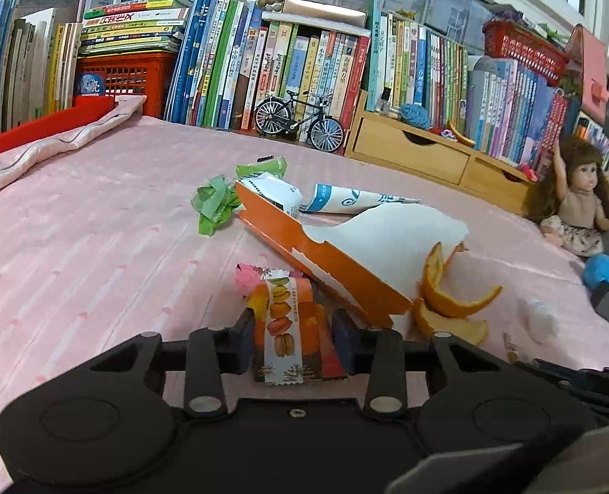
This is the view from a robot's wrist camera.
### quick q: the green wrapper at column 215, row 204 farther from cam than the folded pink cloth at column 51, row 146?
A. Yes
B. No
B

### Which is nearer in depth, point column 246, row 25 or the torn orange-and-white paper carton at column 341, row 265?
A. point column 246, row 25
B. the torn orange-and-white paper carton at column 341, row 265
B

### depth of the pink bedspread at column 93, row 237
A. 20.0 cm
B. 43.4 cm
A

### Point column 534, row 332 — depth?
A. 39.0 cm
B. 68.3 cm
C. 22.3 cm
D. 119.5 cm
C

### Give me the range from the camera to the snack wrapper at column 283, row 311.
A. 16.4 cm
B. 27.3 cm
A

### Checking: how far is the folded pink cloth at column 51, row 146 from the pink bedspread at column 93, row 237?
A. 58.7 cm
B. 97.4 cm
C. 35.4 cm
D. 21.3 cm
D

